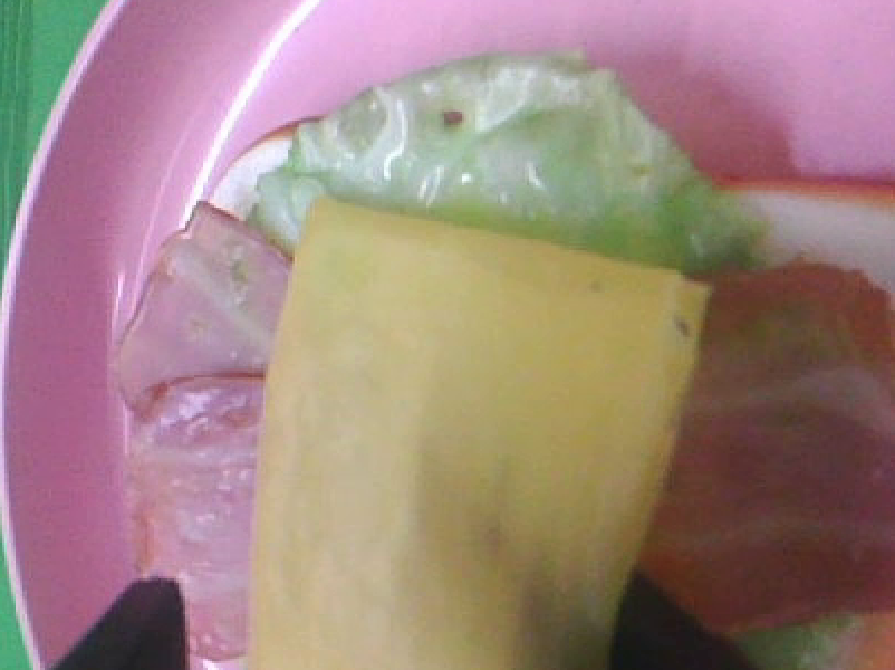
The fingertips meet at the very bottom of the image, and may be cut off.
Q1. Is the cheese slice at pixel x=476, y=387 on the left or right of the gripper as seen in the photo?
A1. Right.

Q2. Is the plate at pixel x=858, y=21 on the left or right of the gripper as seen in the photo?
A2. Right.

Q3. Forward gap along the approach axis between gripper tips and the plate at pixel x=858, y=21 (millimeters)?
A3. 43 millimeters.

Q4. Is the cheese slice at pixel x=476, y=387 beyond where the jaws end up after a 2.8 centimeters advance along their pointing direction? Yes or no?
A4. No.

